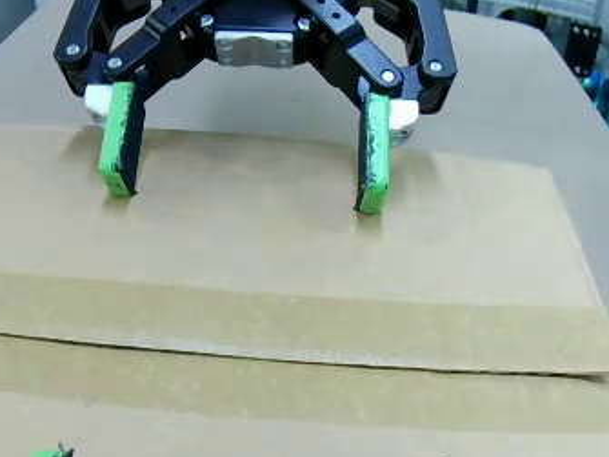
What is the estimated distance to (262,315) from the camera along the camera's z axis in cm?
19.5

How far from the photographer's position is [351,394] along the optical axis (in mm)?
174

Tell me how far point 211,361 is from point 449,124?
1.397ft

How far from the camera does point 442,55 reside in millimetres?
252

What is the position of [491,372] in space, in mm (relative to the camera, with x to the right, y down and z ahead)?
(56, 41, 187)

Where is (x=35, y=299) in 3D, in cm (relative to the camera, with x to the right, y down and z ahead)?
(-8.2, 2.1, 19.0)

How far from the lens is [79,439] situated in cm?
15.1

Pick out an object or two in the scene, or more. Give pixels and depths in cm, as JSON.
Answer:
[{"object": "cardboard", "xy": [168, 416], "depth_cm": 16.1}]

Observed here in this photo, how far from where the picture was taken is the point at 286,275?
0.691 feet

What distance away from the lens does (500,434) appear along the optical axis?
0.556 ft

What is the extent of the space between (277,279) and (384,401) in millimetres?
56

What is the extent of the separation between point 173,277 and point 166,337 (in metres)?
0.03

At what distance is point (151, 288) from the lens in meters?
0.20

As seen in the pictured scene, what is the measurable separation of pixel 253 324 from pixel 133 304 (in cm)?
3.7

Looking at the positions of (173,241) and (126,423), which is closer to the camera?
(126,423)

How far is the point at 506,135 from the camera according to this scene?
1.797 feet

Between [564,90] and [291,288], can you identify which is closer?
[291,288]
